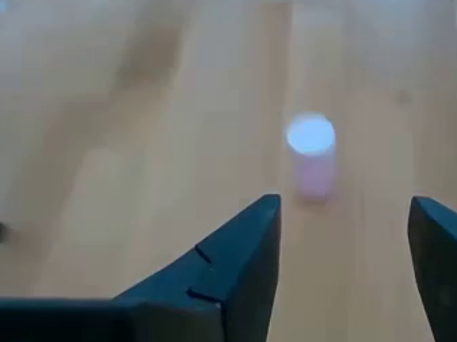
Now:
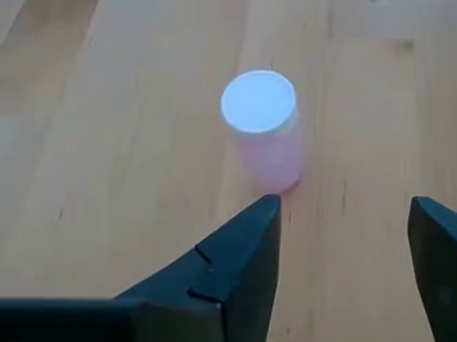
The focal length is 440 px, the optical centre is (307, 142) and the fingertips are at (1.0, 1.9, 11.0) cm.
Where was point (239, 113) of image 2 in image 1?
[301, 143]
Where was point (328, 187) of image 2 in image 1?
[351, 203]
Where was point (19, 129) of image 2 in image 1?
[126, 160]
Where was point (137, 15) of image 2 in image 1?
[204, 75]
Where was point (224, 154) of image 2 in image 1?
[276, 176]
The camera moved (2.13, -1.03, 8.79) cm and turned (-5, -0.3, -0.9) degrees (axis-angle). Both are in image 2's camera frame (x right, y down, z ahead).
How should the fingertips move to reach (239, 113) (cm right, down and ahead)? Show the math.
In image 1: (301, 143)
Lens distortion: small
With the camera's turn undone = (301, 143) rotated by (5, 0.3, 0.9) degrees = (304, 104)
Disparity in x = 304 − 239 = 65 px
Pixels from centre = 304 − 307 = -3 px
Depth = (focal length × move right − pixels from centre × move ahead) ÷ disparity = (440 × 2.13 − (-3) × 8.79) ÷ 65 = (937.2 − (-26.37)) ÷ 65 = 963.57 ÷ 65 = 14.8 cm
Right of the camera = (x − centre x) × depth ÷ focal length = (239 − 307) × 14.8 ÷ 440 = -2.3 cm
Down from the camera = (y − centre y) × depth ÷ focal length = (113 − 142) × 14.8 ÷ 440 = -1.0 cm
From the fingertips = (right, down, depth) − fingertips = (-2.3, -1.0, 14.8) − (1.0, 1.9, 11.0) = (-3.3, -2.9, 3.8) cm
Between the fingers? no
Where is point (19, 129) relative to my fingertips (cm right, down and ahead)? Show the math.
In image 1: (126, 160)
Lens distortion: small
With the camera's turn undone = (126, 160) rotated by (5, 0.3, 0.9) degrees = (129, 119)
Disparity in x = 129 − 19 = 110 px
Pixels from centre = 129 − 307 = -178 px
Depth = (focal length × move right − pixels from centre × move ahead) ÷ disparity = (440 × 2.13 − (-178) × 8.79) ÷ 110 = (937.2 − (-1564.62)) ÷ 110 = 2501.82 ÷ 110 = 22.7 cm
Right of the camera = (x − centre x) × depth ÷ focal length = (19 − 307) × 22.7 ÷ 440 = -14.9 cm
Down from the camera = (y − centre y) × depth ÷ focal length = (129 − 142) × 22.7 ÷ 440 = -0.7 cm
From the fingertips = (right, down, depth) − fingertips = (-14.9, -0.7, 22.7) − (1.0, 1.9, 11.0) = (-15.9, -2.6, 11.7) cm
Between the fingers? no
